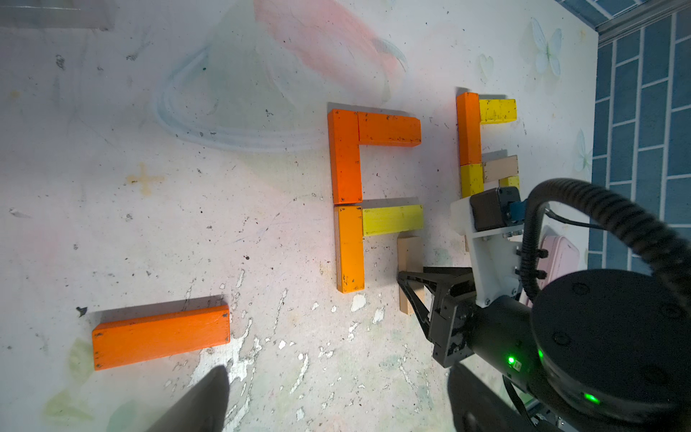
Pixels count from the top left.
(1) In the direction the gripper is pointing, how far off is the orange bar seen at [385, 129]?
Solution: approx. 9 inches
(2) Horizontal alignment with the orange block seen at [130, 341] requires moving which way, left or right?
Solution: left
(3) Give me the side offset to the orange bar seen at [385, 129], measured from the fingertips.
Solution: right: 2 inches
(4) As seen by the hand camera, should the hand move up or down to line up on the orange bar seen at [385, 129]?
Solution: up
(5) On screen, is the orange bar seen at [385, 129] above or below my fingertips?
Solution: above
